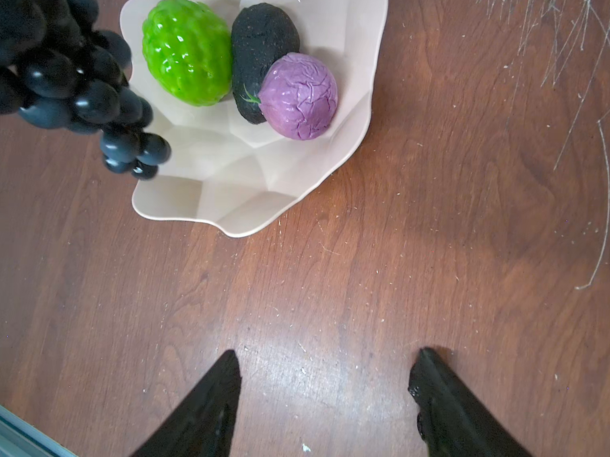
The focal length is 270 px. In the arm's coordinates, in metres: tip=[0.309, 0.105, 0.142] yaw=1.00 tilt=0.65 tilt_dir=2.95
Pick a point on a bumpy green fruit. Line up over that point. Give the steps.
Bumpy green fruit: at (186, 37)
Where the gripper would land: (371, 297)
Offset right in the picture ≈ -0.129 m
Offset up in the picture ≈ 0.192 m
Picture right, in the arm's axes = (cos(yaw), sin(yaw)) = (cos(1.00), sin(1.00)) = (0.540, 0.841)
Picture up, in the arm's axes = (-sin(yaw), cos(yaw)) = (-0.841, 0.540)
Move = offset right · picture right + offset up · picture up = -0.129 · (0.540, 0.841) + 0.192 · (-0.841, 0.540) = (-0.231, -0.005) m
New position = tip + move = (0.309, 0.105) + (-0.231, -0.005) = (0.078, 0.100) m
Distance to move = √((-0.231)² + (-0.005)²) = 0.231 m
Already lined up (within 0.02 m)? 0.231 ≥ 0.02, so no
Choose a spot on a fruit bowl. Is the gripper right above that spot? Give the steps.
Fruit bowl: at (237, 173)
Where the gripper would land: (371, 297)
Offset right in the picture ≈ -0.121 m
Offset up in the picture ≈ 0.105 m
Picture right, in the arm's axes = (cos(yaw), sin(yaw)) = (cos(1.00), sin(1.00)) = (0.540, 0.841)
Picture up, in the arm's axes = (-sin(yaw), cos(yaw)) = (-0.841, 0.540)
Move = offset right · picture right + offset up · picture up = -0.121 · (0.540, 0.841) + 0.105 · (-0.841, 0.540) = (-0.154, -0.045) m
New position = tip + move = (0.309, 0.105) + (-0.154, -0.045) = (0.155, 0.060) m
Distance to move = √((-0.154)² + (-0.045)²) = 0.160 m
Lined up (within 0.02 m)? 0.160 ≥ 0.02, so no
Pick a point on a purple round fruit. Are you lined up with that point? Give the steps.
Purple round fruit: at (299, 91)
Where the gripper would land: (371, 297)
Offset right in the picture ≈ -0.039 m
Offset up in the picture ≈ 0.142 m
Picture right, in the arm's axes = (cos(yaw), sin(yaw)) = (cos(1.00), sin(1.00)) = (0.540, 0.841)
Picture up, in the arm's axes = (-sin(yaw), cos(yaw)) = (-0.841, 0.540)
Move = offset right · picture right + offset up · picture up = -0.039 · (0.540, 0.841) + 0.142 · (-0.841, 0.540) = (-0.140, 0.044) m
New position = tip + move = (0.309, 0.105) + (-0.140, 0.044) = (0.169, 0.149) m
Distance to move = √((-0.140)² + 0.044²) = 0.147 m
Lined up (within 0.02 m)? 0.147 ≥ 0.02, so no
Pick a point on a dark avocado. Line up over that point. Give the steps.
Dark avocado: at (264, 32)
Where the gripper would land: (371, 297)
Offset right in the picture ≈ -0.073 m
Offset up in the picture ≈ 0.199 m
Picture right, in the arm's axes = (cos(yaw), sin(yaw)) = (cos(1.00), sin(1.00)) = (0.540, 0.841)
Picture up, in the arm's axes = (-sin(yaw), cos(yaw)) = (-0.841, 0.540)
Move = offset right · picture right + offset up · picture up = -0.073 · (0.540, 0.841) + 0.199 · (-0.841, 0.540) = (-0.207, 0.046) m
New position = tip + move = (0.309, 0.105) + (-0.207, 0.046) = (0.102, 0.151) m
Distance to move = √((-0.207)² + 0.046²) = 0.212 m
Already lined up (within 0.02 m)? 0.212 ≥ 0.02, so no
